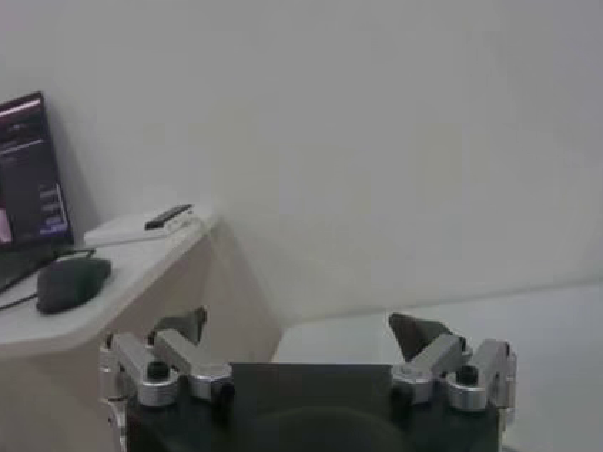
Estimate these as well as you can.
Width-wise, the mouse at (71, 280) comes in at 6.3 cm.
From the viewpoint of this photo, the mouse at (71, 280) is 48.1 cm away.
